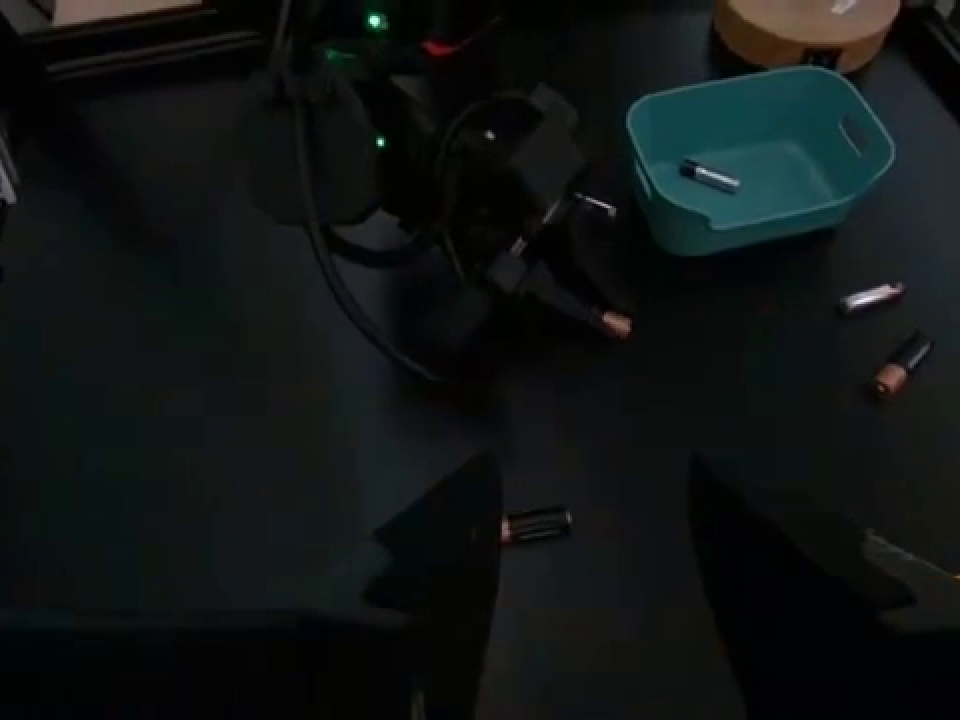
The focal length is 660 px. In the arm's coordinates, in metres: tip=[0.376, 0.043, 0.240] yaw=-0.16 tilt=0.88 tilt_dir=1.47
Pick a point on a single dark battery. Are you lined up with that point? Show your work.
Single dark battery: at (537, 523)
Spot straight below the gripper: (583, 646)
Gap right in the picture ≈ -0.023 m
Gap up in the picture ≈ 0.061 m
Picture right, in the arm's axes = (cos(yaw), sin(yaw)) = (cos(-0.16), sin(-0.16)) = (0.987, -0.159)
Picture up, in the arm's axes = (-sin(yaw), cos(yaw)) = (0.159, 0.987)
Move = gap right · picture right + gap up · picture up = -0.023 · (0.987, -0.159) + 0.061 · (0.159, 0.987) = (-0.013, 0.064) m
Target = tip + move = (0.376, 0.043) + (-0.013, 0.064) = (0.363, 0.107) m
Length of the move = √((-0.013)² + 0.064²) = 0.065 m
Lined up (within 0.02 m)? 0.065 ≥ 0.02, so no
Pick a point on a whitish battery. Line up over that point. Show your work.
Whitish battery: at (711, 175)
Spot straight below the gripper: (583, 646)
Gap right in the picture ≈ 0.102 m
Gap up in the picture ≈ 0.306 m
Picture right, in the arm's axes = (cos(yaw), sin(yaw)) = (cos(-0.16), sin(-0.16)) = (0.987, -0.159)
Picture up, in the arm's axes = (-sin(yaw), cos(yaw)) = (0.159, 0.987)
Move = gap right · picture right + gap up · picture up = 0.102 · (0.987, -0.159) + 0.306 · (0.159, 0.987) = (0.149, 0.286) m
Target = tip + move = (0.376, 0.043) + (0.149, 0.286) = (0.525, 0.329) m
Length of the move = √(0.149² + 0.286²) = 0.322 m
Lined up already (within 0.02 m)? 0.322 ≥ 0.02, so no
